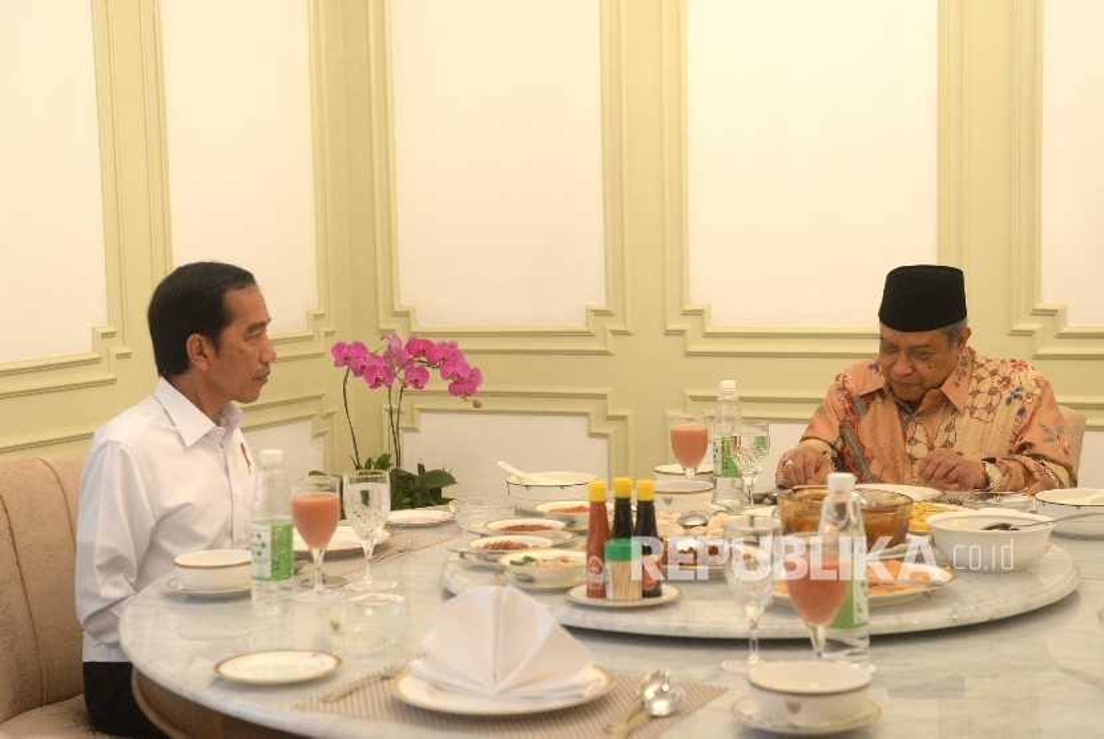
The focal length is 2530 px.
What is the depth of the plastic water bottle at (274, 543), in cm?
333.8
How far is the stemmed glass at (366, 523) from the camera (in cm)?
342.1
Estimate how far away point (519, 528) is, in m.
3.698
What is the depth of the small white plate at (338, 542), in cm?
371.3
